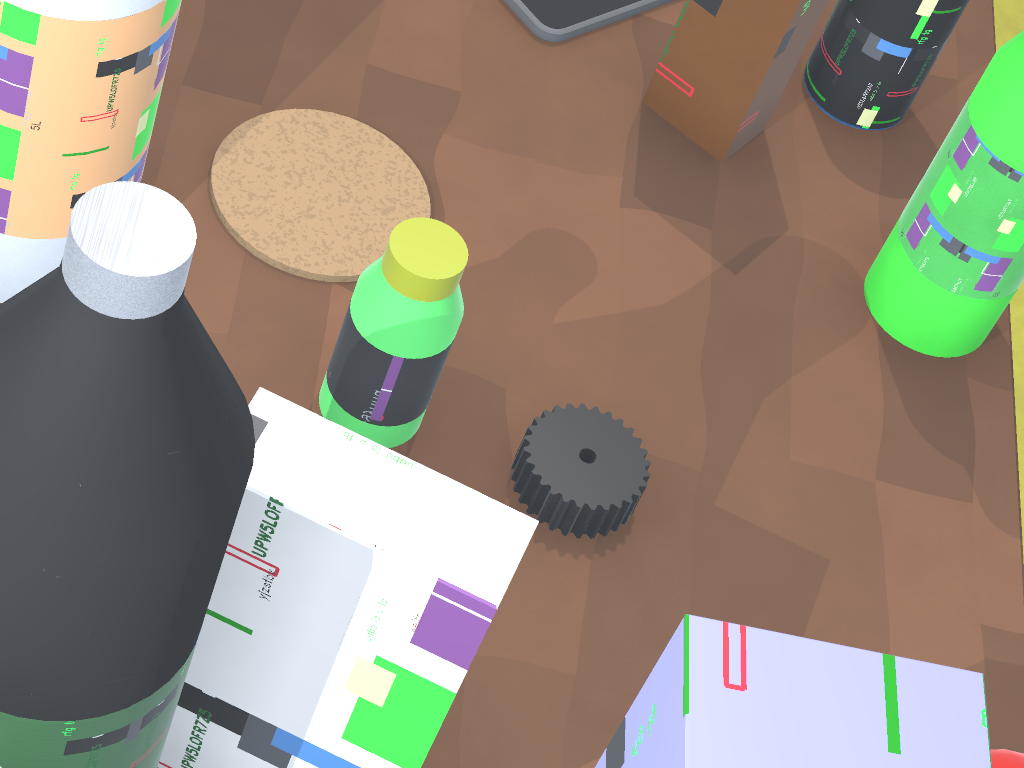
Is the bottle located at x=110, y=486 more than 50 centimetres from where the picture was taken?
Yes.

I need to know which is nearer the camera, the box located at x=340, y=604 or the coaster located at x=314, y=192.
The box.

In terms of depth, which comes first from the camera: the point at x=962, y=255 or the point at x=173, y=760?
The point at x=173, y=760.

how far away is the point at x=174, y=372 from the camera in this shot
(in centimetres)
60.1 centimetres.

